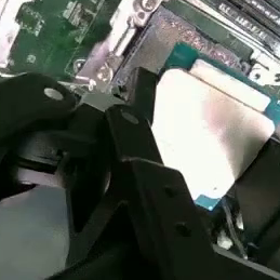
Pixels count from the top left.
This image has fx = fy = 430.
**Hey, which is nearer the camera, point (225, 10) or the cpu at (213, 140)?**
the cpu at (213, 140)

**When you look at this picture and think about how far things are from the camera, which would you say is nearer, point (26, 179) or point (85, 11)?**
point (26, 179)

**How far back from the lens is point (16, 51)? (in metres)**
0.272 metres

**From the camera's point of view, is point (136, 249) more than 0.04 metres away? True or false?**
true

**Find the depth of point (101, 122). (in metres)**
0.115 metres

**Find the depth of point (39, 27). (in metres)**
0.264 metres

